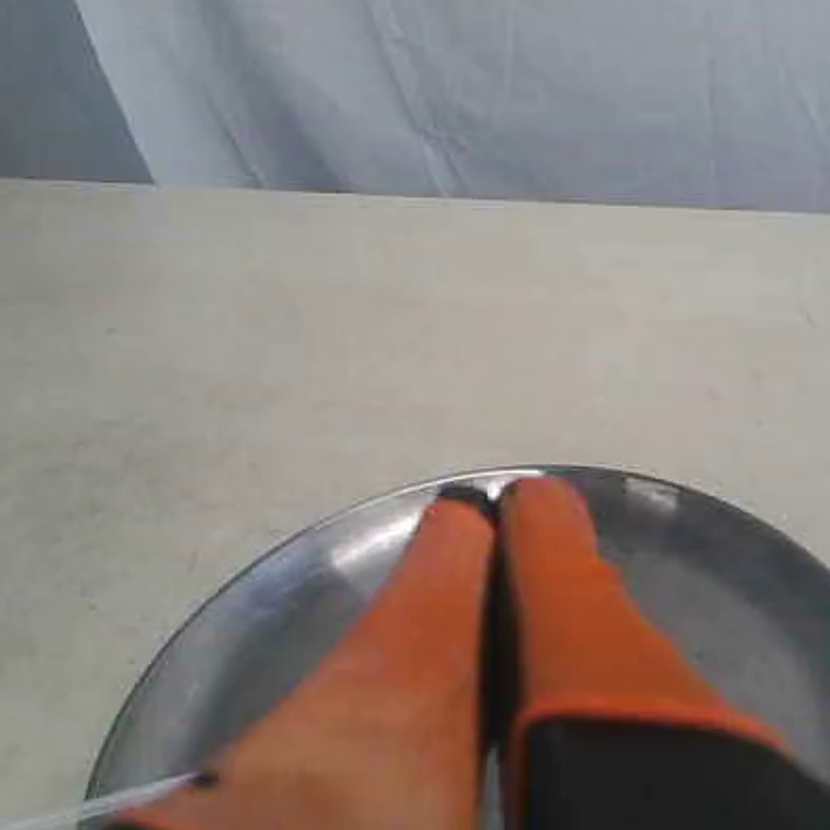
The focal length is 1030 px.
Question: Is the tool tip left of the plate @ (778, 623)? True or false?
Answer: true

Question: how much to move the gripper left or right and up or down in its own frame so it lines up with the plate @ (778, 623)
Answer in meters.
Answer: right: 0.100 meters / down: 0.168 meters

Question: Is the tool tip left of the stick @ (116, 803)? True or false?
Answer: false

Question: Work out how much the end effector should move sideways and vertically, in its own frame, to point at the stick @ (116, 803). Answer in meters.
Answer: left: 0.120 meters / down: 0.200 meters

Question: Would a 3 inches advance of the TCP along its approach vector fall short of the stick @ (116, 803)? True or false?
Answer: true

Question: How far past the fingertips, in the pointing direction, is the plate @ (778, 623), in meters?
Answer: 0.199 meters

